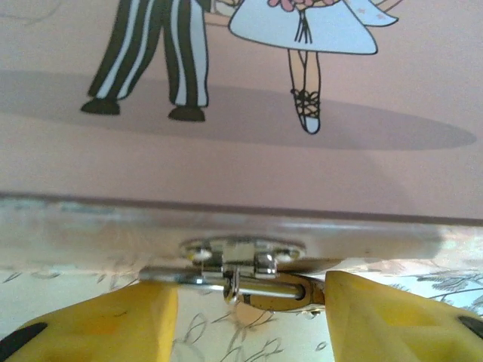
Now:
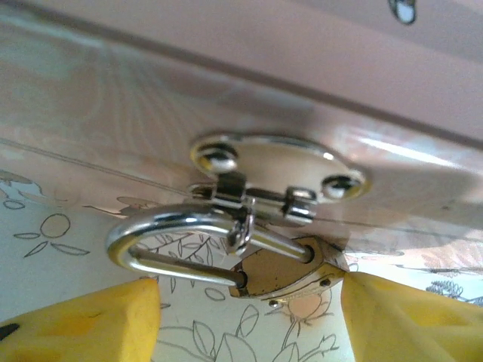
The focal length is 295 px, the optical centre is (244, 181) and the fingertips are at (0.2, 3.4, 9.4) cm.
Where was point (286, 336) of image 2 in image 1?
[231, 342]
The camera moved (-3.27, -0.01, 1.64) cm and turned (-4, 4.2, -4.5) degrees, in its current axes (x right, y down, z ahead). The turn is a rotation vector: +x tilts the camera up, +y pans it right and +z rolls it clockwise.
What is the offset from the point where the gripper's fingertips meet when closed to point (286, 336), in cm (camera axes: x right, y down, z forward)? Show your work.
Same point in image 1: (231, 342)
Lens distortion: small
Corrected for the turn = (231, 342) rotated by (4, -4.2, 4.5) degrees = (199, 315)
Disparity in x = 199 - 286 = -87 px
Pixels from centre = 199 - 244 = -45 px
Depth = (focal length * move right - pixels from centre * move ahead) / disparity = (295 * (-3.27) - (-45) * 1.64) / (-87) = (-964.65 - (-73.8)) / (-87) = -890.85 / (-87) = 10.2 cm
Right of the camera = (x - centre x) * depth / focal length = (286 - 244) * 10.2 / 295 = 1.5 cm
Down from the camera = (y - centre y) * depth / focal length = (336 - 181) * 10.2 / 295 = 5.4 cm
Offset = (right, down, depth) - fingertips = (1.5, 5.4, 10.2) - (0.2, 3.4, 9.4) = (1.3, 2.0, 0.8) cm
Would closing now pinch that exact spot? no
